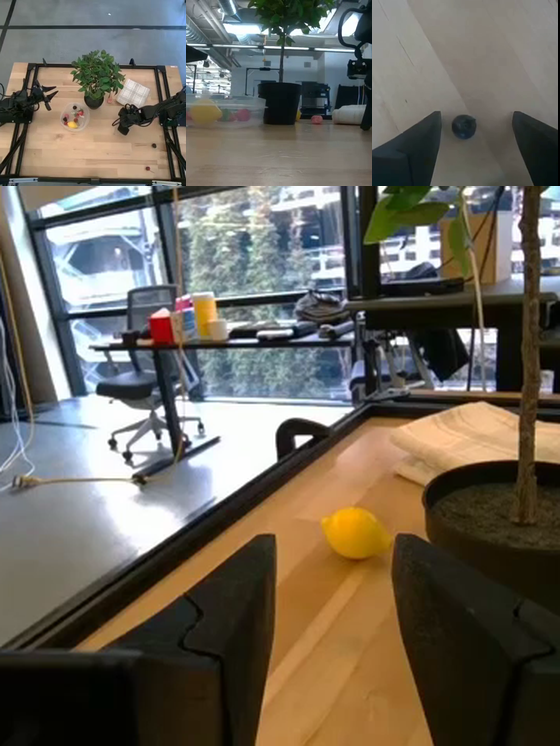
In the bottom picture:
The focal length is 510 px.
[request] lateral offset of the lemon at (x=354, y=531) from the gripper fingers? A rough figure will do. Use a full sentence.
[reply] The arm's lateral step to align the jaws with the lemon at (x=354, y=531) is 40 mm right.
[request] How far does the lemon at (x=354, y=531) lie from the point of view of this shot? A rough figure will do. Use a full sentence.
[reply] In camera coordinates, the lemon at (x=354, y=531) has a depth of 421 mm.
